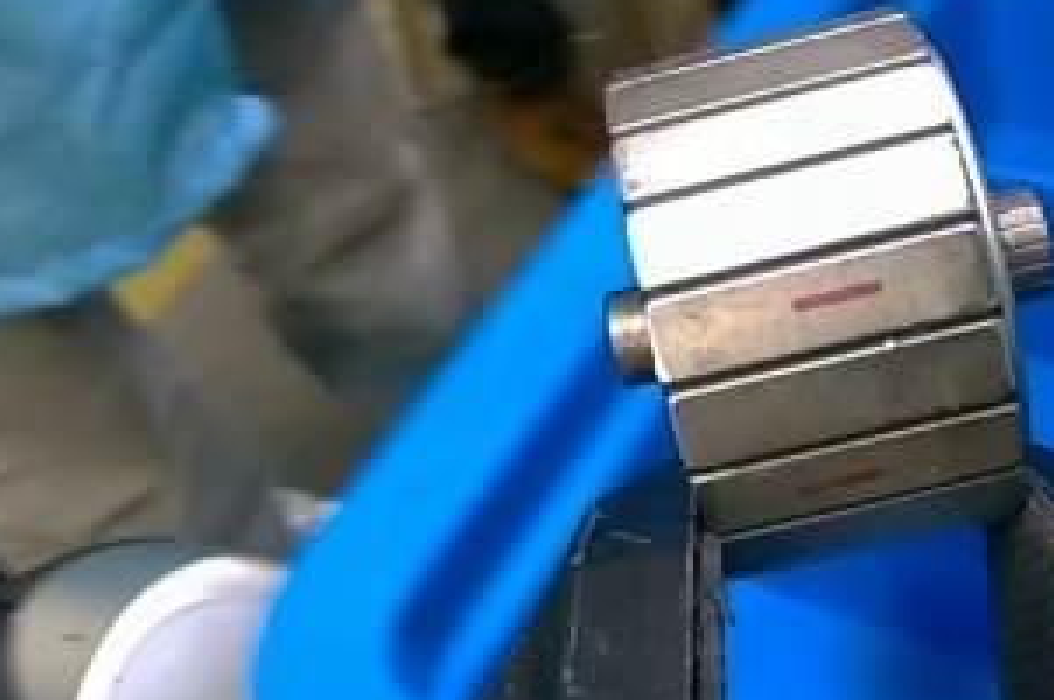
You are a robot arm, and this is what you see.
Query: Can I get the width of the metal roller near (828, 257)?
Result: Approximately 3.1 cm.
